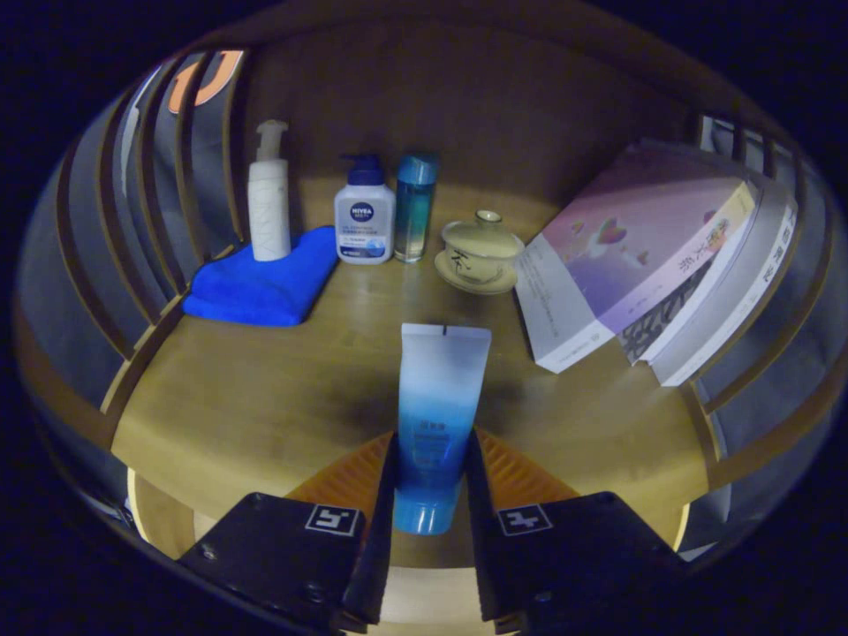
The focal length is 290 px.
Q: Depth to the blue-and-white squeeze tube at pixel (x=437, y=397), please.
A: That's 4.5 in.
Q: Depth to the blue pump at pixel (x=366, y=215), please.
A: That's 10.0 in.
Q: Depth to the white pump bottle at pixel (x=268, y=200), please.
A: That's 8.9 in.
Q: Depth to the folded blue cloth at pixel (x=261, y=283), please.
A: That's 8.9 in.
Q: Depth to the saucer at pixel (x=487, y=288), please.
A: That's 11.0 in.
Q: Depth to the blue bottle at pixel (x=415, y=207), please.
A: That's 10.5 in.
